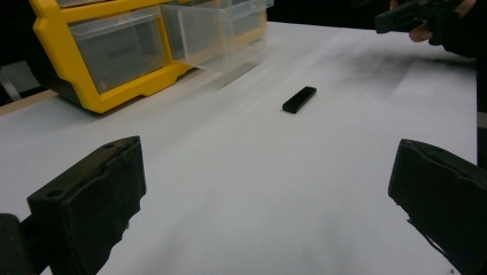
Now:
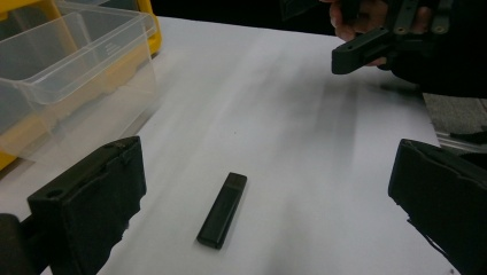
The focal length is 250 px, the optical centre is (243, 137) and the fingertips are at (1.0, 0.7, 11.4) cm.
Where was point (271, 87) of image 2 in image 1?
[342, 58]
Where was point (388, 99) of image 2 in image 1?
[437, 67]
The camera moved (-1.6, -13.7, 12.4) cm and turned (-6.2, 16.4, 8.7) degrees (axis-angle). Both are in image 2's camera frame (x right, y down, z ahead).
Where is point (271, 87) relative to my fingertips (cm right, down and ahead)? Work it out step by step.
In image 1: (342, 58)
Lens distortion: small
With the camera's turn undone = (342, 58) rotated by (6.2, -16.4, -8.7) degrees = (254, 24)
Disparity in y = 24 - 87 = -63 px
Pixels from centre = 24 - 137 = -113 px
Depth = (focal length · move down - pixels from centre · move ahead) / disparity = (250 · (-13.7) - (-113) · 12.4) / (-63) = (-3425 - (-1401.2)) / (-63) = -2023.8 / (-63) = 32.1 cm
Right of the camera = (x - centre x) · depth / focal length = (271 - 243) · 32.1 / 250 = 3.6 cm
Down from the camera = (y - centre y) · depth / focal length = (87 - 137) · 32.1 / 250 = -6.4 cm
Offset = (right, down, depth) - fingertips = (3.6, -6.4, 32.1) - (1.0, 0.7, 11.4) = (2.6, -7.1, 20.7) cm
If I closed now, would that point be between the fingertips? no
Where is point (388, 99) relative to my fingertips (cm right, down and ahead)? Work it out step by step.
In image 1: (437, 67)
Lens distortion: small
With the camera's turn undone = (437, 67) rotated by (6.2, -16.4, -8.7) degrees = (334, 29)
Disparity in y = 29 - 99 = -70 px
Pixels from centre = 29 - 137 = -108 px
Depth = (focal length · move down - pixels from centre · move ahead) / disparity = (250 · (-13.7) - (-108) · 12.4) / (-70) = (-3425 - (-1339.2)) / (-70) = -2085.8 / (-70) = 29.8 cm
Right of the camera ≈ 17.5 cm
Down from the camera ≈ -4.6 cm
Offset = (right, down, depth) - fingertips = (17.5, -4.6, 29.8) - (1.0, 0.7, 11.4) = (16.5, -5.3, 18.4) cm
If I closed now, would that point be between the fingertips? no
